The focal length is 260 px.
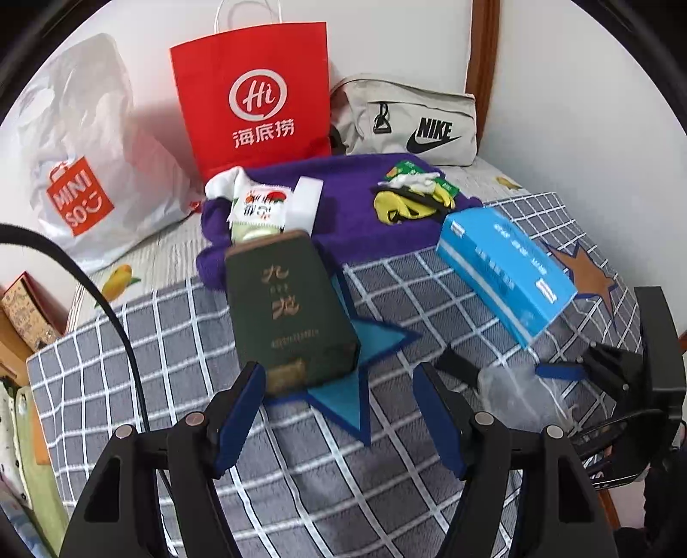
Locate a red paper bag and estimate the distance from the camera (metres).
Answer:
(253,94), 0.281 metres

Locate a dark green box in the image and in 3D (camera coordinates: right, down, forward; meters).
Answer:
[285,304], at (-0.036, 0.005, 0.177)

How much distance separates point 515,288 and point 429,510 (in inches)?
7.97

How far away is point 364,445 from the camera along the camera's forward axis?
17.3cm

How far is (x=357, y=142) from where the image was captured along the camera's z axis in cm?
42.1

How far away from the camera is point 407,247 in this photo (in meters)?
0.291

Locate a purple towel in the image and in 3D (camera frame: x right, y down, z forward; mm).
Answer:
(356, 214), at (23, -111, 338)

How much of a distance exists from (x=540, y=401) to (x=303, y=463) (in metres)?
0.222

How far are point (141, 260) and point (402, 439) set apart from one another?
384 mm

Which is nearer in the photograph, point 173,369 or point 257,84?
point 173,369

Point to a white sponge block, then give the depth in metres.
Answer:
(303,201), 0.265 metres

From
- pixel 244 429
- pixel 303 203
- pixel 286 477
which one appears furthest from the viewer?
pixel 303 203

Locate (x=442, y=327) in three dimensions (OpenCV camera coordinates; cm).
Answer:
(9.9, 2.8, 23.8)

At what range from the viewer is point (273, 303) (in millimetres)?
178

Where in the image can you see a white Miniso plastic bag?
[81,150]

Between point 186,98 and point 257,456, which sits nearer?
point 257,456

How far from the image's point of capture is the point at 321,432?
180mm

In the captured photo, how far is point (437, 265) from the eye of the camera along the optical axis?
0.951ft

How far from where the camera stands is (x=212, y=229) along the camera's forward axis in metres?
0.272

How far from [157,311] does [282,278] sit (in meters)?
0.154

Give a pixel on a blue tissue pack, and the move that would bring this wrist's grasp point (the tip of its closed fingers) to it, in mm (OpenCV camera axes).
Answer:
(505, 266), offset (158, -65, 83)

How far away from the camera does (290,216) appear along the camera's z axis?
25.3 cm

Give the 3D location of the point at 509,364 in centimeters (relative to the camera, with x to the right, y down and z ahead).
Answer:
(16.1, 6.3, 20.7)
